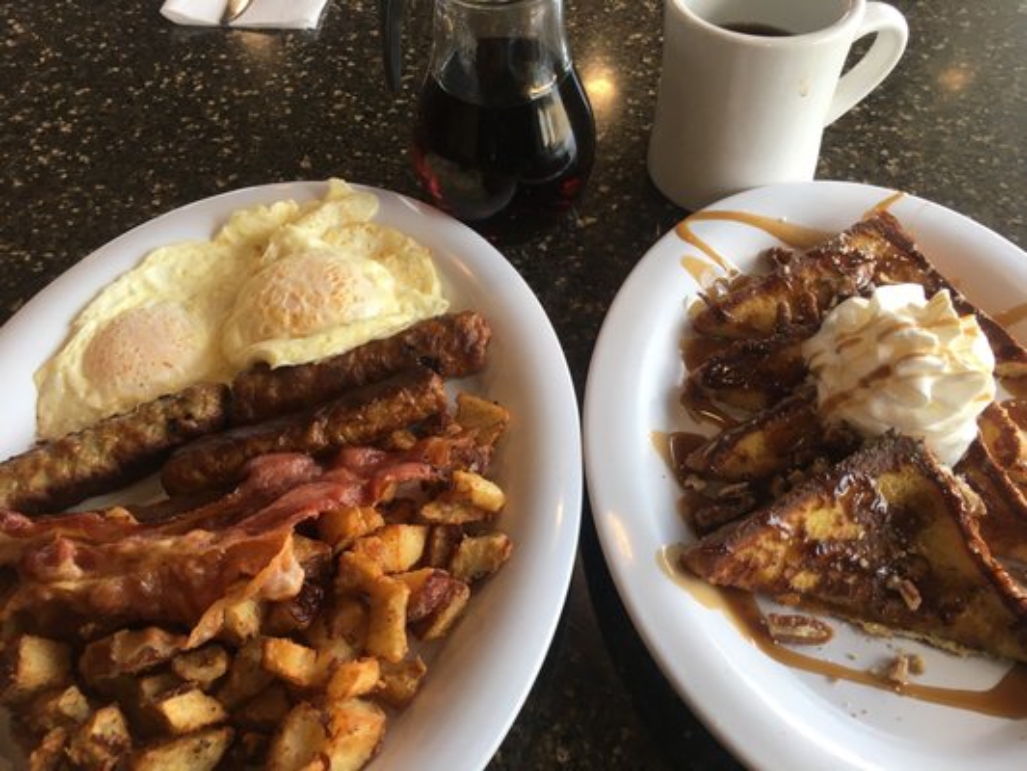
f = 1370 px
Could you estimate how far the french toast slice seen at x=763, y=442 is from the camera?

46.9 centimeters

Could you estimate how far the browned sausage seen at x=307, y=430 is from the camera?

47.1 centimeters

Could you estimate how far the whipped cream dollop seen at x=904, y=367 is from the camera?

45.4 centimeters

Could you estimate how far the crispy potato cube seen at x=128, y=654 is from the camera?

40.8 centimeters

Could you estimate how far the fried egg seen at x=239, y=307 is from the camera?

51.6 centimeters

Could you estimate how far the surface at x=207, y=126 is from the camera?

63.5 centimeters

